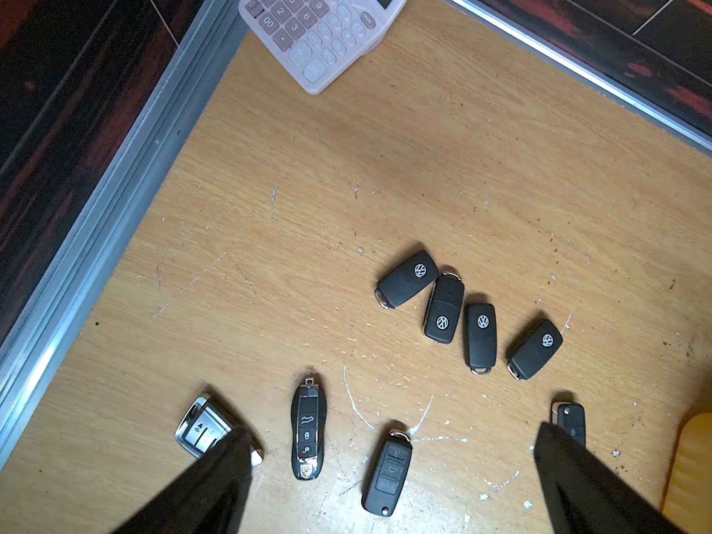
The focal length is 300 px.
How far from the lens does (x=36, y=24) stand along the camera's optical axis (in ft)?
0.867

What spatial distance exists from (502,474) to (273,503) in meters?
0.227

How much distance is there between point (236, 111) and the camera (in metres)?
0.334

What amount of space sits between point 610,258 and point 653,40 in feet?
0.787

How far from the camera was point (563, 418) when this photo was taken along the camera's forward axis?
0.943 ft

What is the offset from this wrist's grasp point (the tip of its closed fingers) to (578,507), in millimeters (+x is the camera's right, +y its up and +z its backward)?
(46, -7, 24)

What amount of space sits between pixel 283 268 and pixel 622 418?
1.337ft

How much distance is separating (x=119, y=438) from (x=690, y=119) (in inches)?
29.02

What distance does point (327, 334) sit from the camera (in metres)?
0.306

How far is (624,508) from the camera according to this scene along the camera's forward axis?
57 mm

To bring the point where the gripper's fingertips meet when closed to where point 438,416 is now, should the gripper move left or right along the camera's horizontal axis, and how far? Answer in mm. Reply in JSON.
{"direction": "right", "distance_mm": 75}

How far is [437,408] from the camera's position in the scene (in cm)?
30.0

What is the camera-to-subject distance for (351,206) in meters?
0.326

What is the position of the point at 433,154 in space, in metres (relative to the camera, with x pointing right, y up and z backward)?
(0.092, 0.122, -0.340)

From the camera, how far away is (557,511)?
0.258 ft

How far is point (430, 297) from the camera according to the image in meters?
0.305

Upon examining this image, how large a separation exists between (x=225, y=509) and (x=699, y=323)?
20.66 inches

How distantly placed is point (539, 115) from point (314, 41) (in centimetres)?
28.0

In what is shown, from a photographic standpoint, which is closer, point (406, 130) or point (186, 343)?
point (186, 343)

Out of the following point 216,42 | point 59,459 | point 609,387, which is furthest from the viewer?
point 216,42

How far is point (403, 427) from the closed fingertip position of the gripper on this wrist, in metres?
0.230

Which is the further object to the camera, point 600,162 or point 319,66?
point 600,162

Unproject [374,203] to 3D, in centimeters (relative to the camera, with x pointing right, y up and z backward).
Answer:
(2.3, 6.5, -32.8)

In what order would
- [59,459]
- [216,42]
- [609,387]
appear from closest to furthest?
[59,459], [609,387], [216,42]

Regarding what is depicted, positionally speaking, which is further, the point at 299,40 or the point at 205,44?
the point at 205,44

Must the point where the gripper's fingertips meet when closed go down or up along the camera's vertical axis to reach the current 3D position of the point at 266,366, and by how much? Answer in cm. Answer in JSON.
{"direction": "down", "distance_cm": 3.8}

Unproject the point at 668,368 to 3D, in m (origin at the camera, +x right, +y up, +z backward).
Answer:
(0.376, -0.114, -0.317)
